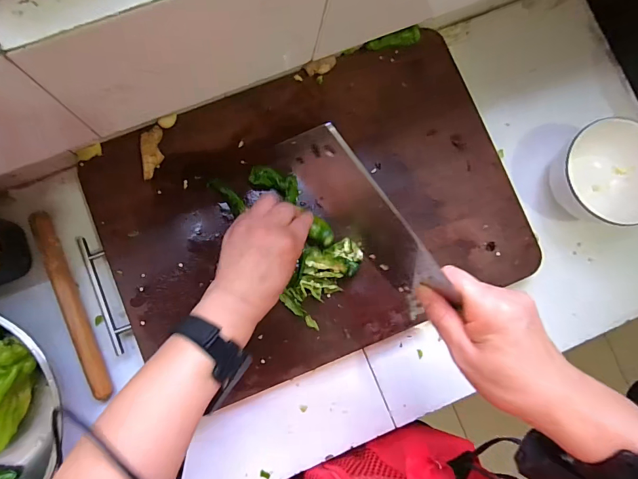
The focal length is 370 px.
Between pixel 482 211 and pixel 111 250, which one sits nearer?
pixel 111 250

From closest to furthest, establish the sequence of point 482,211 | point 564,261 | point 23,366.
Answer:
point 23,366 → point 482,211 → point 564,261

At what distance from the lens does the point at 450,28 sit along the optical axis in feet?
1.78

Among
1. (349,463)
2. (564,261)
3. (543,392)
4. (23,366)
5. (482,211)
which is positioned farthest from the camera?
(564,261)

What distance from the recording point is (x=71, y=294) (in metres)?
0.42

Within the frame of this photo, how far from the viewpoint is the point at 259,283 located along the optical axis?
34.1cm

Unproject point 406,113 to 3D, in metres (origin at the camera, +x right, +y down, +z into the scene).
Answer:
(0.107, -0.159, 0.480)

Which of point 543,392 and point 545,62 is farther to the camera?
point 545,62

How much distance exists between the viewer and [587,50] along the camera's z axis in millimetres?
583

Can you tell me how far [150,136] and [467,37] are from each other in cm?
46.0

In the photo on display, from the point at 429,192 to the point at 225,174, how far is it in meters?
0.26

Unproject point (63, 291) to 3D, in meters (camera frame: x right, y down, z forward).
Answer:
(-0.309, 0.063, 0.412)

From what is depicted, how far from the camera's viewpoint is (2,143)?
40.6 centimetres

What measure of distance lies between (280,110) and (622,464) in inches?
17.39

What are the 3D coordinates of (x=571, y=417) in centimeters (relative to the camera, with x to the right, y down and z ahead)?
(16.1, 11.5, 25.8)

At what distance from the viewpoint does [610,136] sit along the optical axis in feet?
1.77

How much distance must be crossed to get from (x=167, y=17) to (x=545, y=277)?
544mm

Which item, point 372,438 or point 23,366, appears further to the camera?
point 372,438

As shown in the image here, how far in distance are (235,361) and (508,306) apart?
22.0cm

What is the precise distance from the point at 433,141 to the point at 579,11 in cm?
33.2

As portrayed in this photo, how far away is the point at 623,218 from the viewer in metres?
0.49

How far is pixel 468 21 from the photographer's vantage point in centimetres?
54.8

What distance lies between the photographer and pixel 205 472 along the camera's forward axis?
0.43 meters
